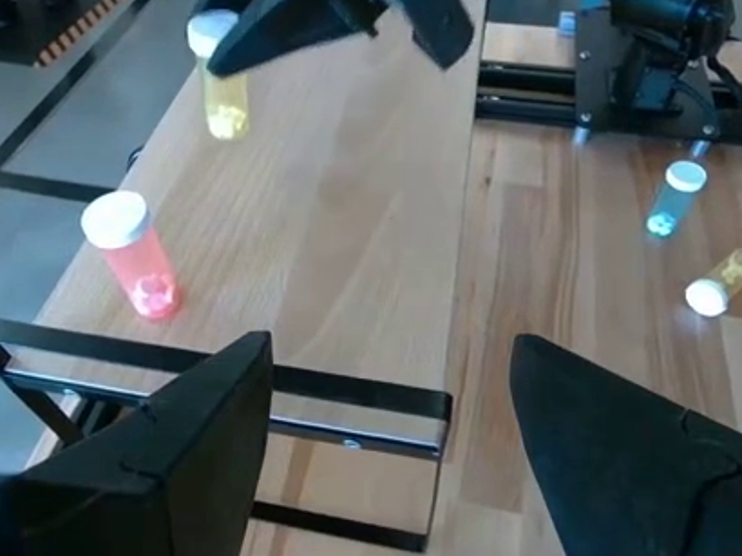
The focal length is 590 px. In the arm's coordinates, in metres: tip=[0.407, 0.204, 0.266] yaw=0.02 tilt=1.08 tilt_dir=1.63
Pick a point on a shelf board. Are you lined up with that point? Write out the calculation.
Shelf board: at (328, 165)
Spot straight below the gripper: below the picture
Error right in the picture ≈ -0.033 m
Error up in the picture ≈ 0.209 m
Picture right, in the arm's axes = (cos(yaw), sin(yaw)) = (cos(0.02), sin(0.02)) = (1.000, 0.020)
Picture up, in the arm's axes = (-sin(yaw), cos(yaw)) = (-0.020, 1.000)
Move = error right · picture right + error up · picture up = -0.033 · (1.000, 0.020) + 0.209 · (-0.020, 1.000) = (-0.037, 0.208) m
Target = tip + move = (0.407, 0.204) + (-0.037, 0.208) = (0.370, 0.412) m
Distance to move = √((-0.037)² + 0.208²) = 0.211 m
Lined up (within 0.02 m)? 0.211 ≥ 0.02, so no
